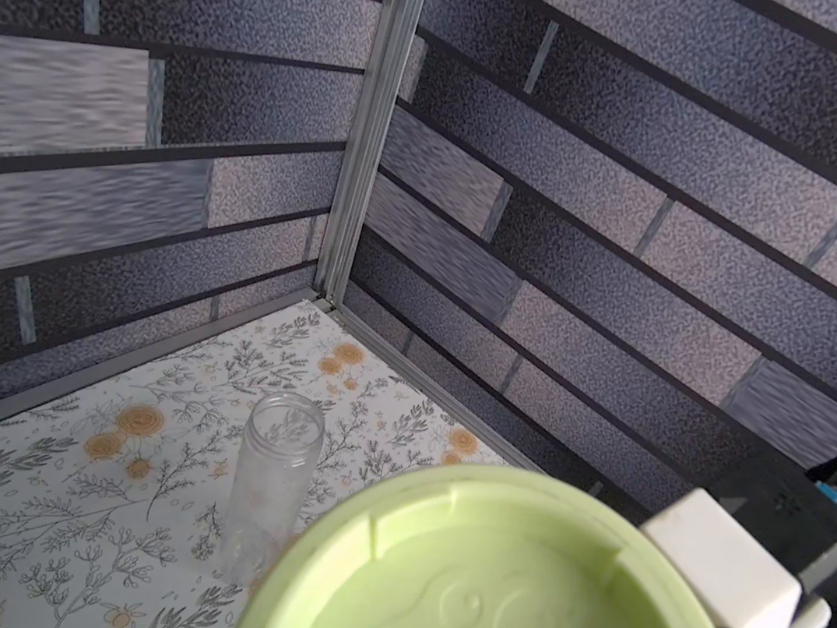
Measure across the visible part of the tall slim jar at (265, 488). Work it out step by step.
Actual size ~ 5.3 cm
Edges: (233, 480), (305, 498)
Size in pixels = sqrt((305 - 233)**2 + (498 - 480)**2) = 74 px
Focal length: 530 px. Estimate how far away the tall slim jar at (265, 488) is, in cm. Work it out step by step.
Distance = focal length * actual size / size in pixels = 530 * 5.3 / 74 = 38.0 cm
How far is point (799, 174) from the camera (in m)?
0.513
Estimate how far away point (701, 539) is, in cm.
11.9
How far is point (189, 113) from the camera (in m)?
0.515
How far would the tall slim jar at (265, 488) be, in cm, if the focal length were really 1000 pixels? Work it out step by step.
Distance = focal length * actual size / size in pixels = 1000 * 5.3 / 74 = 71.6 cm
